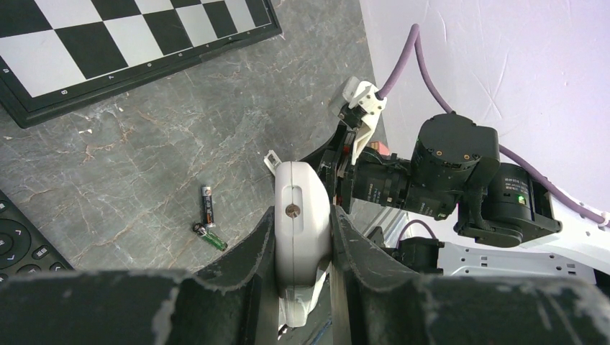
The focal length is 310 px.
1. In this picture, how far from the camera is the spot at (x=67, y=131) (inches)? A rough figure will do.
Approx. 9 in
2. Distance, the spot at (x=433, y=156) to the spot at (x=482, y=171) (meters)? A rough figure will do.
Approx. 0.05 m
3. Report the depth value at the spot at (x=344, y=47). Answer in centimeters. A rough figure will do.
Approx. 63 cm
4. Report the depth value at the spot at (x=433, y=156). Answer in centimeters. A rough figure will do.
Approx. 26 cm
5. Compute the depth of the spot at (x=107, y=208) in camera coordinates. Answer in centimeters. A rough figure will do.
Approx. 24 cm
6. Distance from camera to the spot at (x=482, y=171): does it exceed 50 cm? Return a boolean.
False
